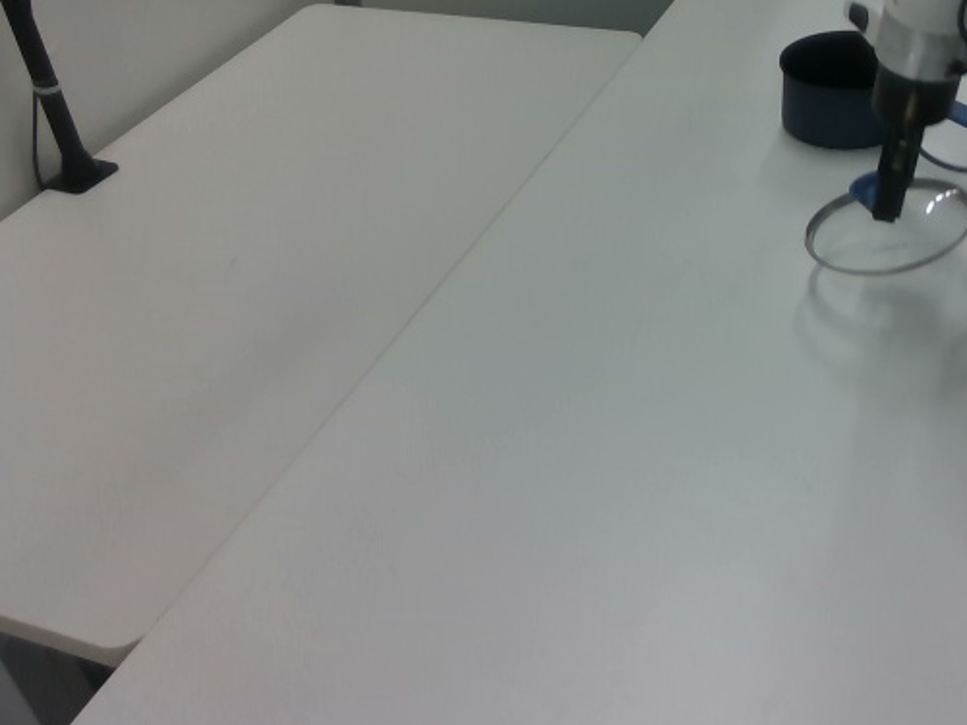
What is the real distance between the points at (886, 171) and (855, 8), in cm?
15.1
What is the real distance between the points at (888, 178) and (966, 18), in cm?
16.5
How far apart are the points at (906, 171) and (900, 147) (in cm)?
2.6
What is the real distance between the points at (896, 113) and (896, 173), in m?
0.05
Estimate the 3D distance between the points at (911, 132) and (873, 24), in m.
0.10
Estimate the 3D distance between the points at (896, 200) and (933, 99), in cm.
10.5
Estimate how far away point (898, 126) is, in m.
1.08
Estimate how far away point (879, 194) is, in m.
1.11
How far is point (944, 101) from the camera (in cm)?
106.0
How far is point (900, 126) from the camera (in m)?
1.08
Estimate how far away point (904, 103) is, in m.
1.06
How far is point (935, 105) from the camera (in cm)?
105.7
